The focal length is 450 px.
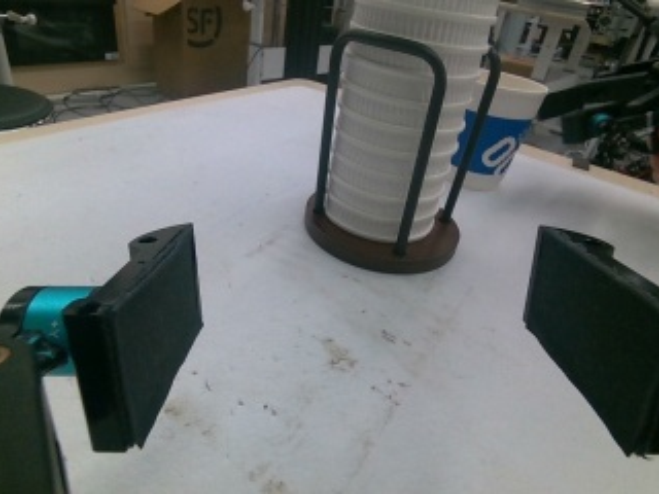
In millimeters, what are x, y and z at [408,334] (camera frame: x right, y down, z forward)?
(41, 45, 230)

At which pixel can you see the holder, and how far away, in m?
(382,235), 0.276 m

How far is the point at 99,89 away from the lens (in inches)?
94.61

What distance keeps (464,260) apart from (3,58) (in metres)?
1.821

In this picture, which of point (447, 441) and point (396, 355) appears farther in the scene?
point (396, 355)

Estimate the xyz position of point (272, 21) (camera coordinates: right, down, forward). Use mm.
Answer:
(-284, -1132, 2220)

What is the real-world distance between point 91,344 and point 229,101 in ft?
1.696

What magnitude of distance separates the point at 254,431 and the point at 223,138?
0.319 m

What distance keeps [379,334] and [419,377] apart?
3.1cm

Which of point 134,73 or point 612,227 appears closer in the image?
point 612,227

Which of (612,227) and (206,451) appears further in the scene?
(612,227)

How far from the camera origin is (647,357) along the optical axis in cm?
7.1

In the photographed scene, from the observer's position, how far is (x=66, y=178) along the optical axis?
0.316 m

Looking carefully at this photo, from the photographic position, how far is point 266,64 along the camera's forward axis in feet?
6.960

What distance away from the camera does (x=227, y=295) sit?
0.766ft

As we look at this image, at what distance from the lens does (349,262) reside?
0.900ft

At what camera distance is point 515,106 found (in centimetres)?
35.5

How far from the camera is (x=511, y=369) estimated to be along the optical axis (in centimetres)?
21.9
